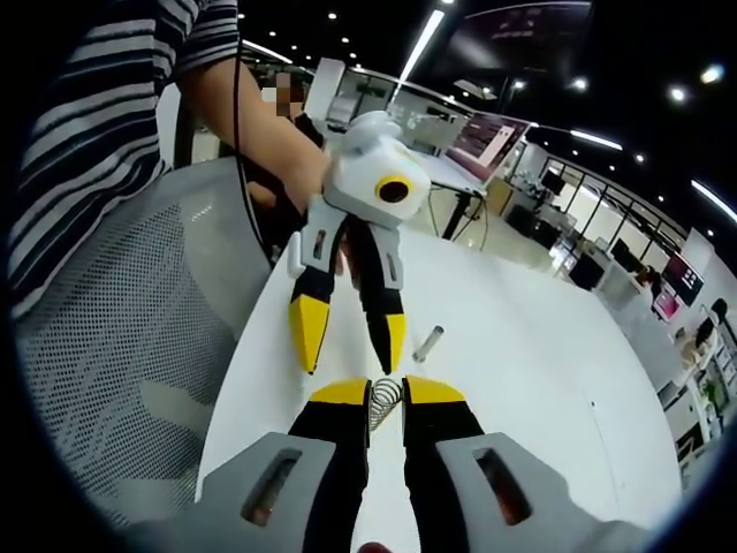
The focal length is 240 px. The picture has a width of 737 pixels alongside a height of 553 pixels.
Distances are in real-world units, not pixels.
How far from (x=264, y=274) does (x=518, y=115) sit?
21.459ft

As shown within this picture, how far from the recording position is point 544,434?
223 mm

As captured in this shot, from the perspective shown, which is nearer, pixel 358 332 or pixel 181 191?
pixel 181 191

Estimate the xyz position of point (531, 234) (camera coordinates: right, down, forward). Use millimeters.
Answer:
(3156, -792, 4311)

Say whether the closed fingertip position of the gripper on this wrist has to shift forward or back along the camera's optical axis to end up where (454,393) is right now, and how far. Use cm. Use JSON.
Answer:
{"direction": "back", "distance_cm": 4.0}

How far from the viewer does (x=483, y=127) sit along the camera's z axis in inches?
25.47

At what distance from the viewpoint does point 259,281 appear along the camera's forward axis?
12.13 inches

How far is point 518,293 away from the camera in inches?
20.82

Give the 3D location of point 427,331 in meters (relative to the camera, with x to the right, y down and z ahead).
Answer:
(0.070, 0.083, 0.336)

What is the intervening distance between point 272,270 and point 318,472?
0.34 metres

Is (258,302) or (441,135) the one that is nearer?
(258,302)

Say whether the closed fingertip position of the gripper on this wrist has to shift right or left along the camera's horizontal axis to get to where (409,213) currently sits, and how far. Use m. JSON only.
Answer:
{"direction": "right", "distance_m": 0.021}

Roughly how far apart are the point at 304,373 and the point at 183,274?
0.522ft

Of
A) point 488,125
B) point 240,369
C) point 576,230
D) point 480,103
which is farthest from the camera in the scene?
point 480,103

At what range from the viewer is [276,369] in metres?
0.22

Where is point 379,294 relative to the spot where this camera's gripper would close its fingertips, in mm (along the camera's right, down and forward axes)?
(-4, -45, 60)

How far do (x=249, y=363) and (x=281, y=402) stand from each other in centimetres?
5.4

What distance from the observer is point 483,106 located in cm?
439.0

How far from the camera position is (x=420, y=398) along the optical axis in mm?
85

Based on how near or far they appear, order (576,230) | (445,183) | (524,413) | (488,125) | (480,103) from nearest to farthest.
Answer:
(524,413)
(445,183)
(488,125)
(576,230)
(480,103)

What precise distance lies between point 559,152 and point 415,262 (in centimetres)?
649.2

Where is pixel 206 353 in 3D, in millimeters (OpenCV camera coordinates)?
(-182, 85, 201)

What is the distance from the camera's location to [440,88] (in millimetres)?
4394

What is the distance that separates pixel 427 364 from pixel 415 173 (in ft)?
0.74

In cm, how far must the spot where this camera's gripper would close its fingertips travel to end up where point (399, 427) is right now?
12.5

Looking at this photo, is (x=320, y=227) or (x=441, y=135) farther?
(x=441, y=135)

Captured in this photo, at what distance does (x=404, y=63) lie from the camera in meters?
3.99
